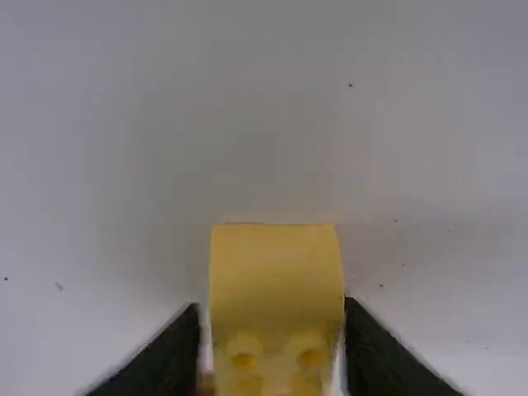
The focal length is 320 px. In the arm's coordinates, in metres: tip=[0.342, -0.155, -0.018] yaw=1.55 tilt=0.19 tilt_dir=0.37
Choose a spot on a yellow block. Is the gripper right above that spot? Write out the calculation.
Yellow block: at (277, 272)
Where the gripper would land: (272, 317)
Offset right in the picture ≈ 0.000 m
Offset up in the picture ≈ 0.025 m
Picture right, in the arm's axes = (cos(yaw), sin(yaw)) = (cos(1.55), sin(1.55)) = (0.021, 1.000)
Picture up, in the arm's axes = (-sin(yaw), cos(yaw)) = (-1.000, 0.021)
Move = offset right × picture right + offset up × picture up = 0.000 × (0.021, 1.000) + 0.025 × (-1.000, 0.021) = (-0.025, 0.001) m
Goal = tip + move = (0.342, -0.155) + (-0.025, 0.001) = (0.317, -0.154) m
Length of the move = √((-0.025)² + 0.001²) = 0.025 m
Lined up (within 0.02 m)? 0.025 ≥ 0.02, so no
